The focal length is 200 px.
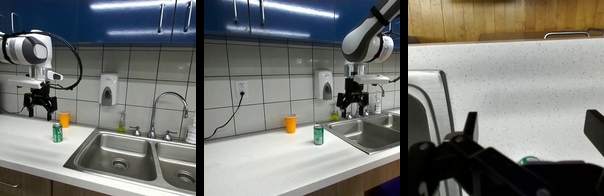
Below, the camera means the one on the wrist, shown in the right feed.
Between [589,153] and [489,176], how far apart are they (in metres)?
0.409

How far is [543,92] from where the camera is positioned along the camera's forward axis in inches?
14.83

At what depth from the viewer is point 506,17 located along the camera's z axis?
1.125m

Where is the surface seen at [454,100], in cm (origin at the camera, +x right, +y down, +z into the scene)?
(-9.6, 0.4, 36.5)

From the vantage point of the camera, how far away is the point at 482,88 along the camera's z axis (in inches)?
14.25

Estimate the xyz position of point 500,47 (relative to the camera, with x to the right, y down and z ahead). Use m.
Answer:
(-0.010, -0.086, 0.337)

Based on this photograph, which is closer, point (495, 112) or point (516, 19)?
point (495, 112)

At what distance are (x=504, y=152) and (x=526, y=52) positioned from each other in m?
0.211

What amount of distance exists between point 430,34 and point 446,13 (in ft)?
0.503

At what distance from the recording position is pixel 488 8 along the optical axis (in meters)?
1.099

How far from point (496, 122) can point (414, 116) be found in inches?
9.74

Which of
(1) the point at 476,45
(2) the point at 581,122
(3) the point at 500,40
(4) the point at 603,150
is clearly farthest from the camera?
(3) the point at 500,40

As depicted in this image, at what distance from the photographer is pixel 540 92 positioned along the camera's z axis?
0.377m

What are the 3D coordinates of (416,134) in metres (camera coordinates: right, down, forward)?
(-0.243, 0.100, 0.526)

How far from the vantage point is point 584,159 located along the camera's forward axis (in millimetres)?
444

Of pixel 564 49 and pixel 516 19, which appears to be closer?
pixel 564 49

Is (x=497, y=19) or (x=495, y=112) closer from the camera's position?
(x=495, y=112)

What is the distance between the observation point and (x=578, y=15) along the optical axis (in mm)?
1165

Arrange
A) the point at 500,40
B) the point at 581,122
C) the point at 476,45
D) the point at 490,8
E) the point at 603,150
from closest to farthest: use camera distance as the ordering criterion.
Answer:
the point at 603,150, the point at 476,45, the point at 581,122, the point at 500,40, the point at 490,8

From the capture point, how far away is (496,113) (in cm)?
38.4

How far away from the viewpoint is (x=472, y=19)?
1111 mm

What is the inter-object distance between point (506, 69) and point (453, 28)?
895 mm

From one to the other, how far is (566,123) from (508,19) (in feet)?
2.908
